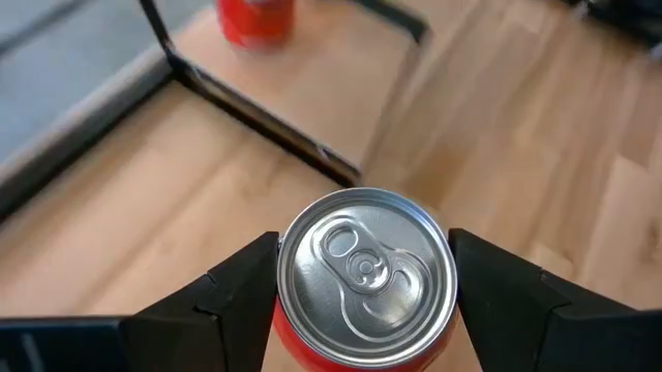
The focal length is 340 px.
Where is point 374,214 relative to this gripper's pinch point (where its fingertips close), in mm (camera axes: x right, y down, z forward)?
(3, -11, -6)

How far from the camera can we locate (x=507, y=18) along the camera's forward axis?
41.6 cm

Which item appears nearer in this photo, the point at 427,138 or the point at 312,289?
the point at 312,289

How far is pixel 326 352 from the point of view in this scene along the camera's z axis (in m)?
0.09

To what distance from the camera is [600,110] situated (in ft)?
1.22

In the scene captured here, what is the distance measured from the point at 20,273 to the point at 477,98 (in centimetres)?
43.0

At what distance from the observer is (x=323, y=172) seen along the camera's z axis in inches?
11.89

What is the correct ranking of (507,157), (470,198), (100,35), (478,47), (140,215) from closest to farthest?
(140,215) < (470,198) < (507,157) < (478,47) < (100,35)

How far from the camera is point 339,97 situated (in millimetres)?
282

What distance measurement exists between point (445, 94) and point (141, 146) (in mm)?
301

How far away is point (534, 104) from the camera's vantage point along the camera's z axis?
364 mm

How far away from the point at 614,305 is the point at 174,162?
0.982 ft

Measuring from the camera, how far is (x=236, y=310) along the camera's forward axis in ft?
0.23

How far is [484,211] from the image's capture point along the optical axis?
0.30 metres

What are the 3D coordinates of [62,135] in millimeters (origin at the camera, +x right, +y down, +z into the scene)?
(-219, -43, 268)

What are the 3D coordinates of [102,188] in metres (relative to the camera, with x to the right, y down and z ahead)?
(-0.189, 0.000, 0.272)

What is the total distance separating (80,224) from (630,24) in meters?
0.64

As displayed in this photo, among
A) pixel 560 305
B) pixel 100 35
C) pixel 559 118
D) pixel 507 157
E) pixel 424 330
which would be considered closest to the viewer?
pixel 560 305

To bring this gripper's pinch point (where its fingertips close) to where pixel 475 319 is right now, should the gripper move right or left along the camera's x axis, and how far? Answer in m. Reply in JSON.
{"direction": "right", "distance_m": 0.027}

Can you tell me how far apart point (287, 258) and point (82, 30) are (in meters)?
1.79

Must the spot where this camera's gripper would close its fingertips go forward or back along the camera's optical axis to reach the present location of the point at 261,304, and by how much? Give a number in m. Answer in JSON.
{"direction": "back", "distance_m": 0.024}

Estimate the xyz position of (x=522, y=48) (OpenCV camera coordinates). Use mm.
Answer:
(227, -169, 398)

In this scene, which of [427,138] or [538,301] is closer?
[538,301]

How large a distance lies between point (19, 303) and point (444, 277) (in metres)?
0.29

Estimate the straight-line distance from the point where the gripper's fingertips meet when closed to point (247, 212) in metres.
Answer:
0.19

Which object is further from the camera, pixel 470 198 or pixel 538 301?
pixel 470 198

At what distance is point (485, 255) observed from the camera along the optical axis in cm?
8.5
